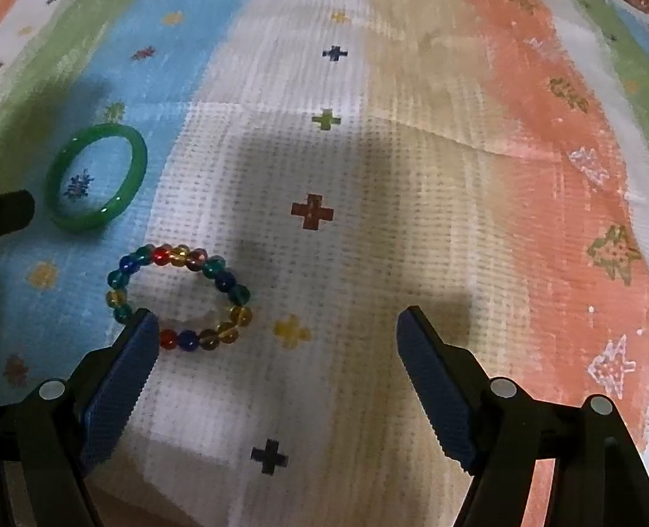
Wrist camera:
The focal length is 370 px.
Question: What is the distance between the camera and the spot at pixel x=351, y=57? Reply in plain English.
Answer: Its depth is about 22.1 centimeters.

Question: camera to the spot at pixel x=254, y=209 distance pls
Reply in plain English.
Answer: It's roughly 17.9 centimeters from the lens.

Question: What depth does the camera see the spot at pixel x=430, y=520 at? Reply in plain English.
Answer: It's roughly 13.4 centimeters from the lens.

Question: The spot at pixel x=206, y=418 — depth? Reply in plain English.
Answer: Approximately 14.8 centimeters.

